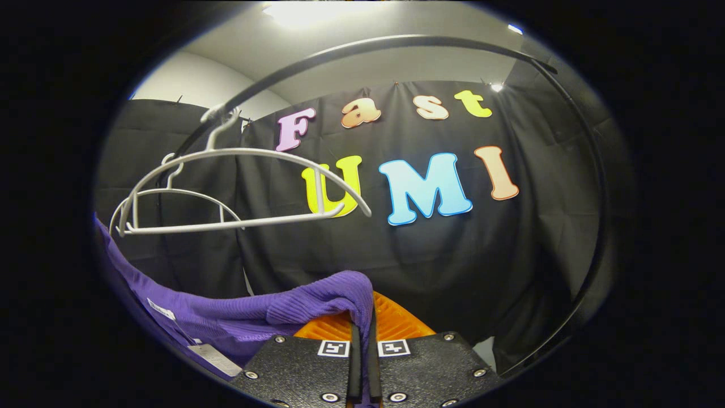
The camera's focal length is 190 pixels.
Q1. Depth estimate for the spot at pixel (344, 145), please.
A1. about 86.6 centimeters

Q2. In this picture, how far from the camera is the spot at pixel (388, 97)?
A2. about 88.1 centimeters

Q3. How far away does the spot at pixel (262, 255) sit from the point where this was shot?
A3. about 83.4 centimeters

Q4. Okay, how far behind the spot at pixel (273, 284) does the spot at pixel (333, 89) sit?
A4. about 154.0 centimeters

